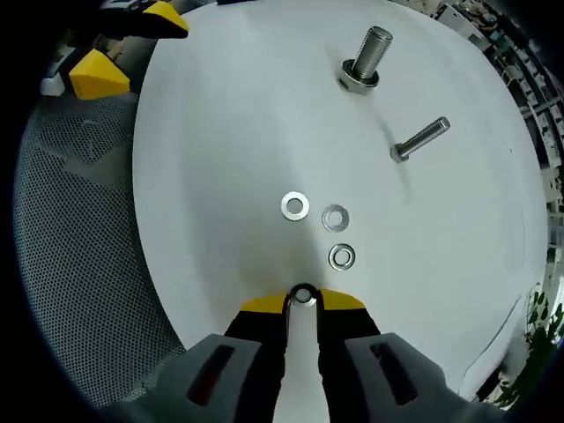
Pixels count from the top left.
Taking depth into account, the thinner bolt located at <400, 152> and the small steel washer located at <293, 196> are 10 centimetres apart.
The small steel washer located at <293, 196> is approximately 2 centimetres in width.
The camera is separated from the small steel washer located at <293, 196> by 13 centimetres.
